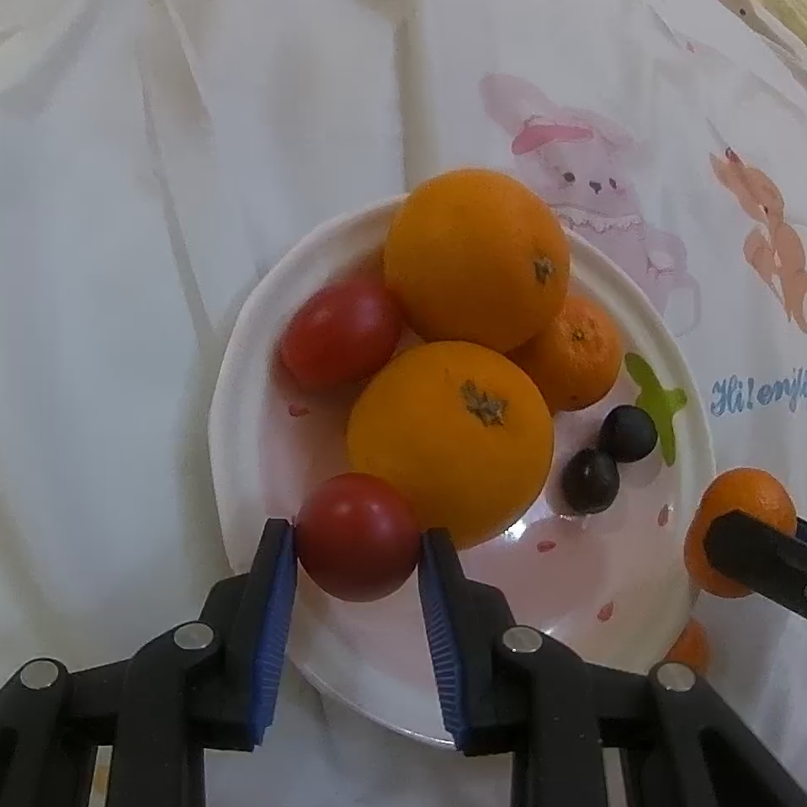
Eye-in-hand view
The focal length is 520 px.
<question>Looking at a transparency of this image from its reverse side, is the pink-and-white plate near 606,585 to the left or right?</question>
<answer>Left.</answer>
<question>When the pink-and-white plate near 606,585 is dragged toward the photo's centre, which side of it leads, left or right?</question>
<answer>Left.</answer>
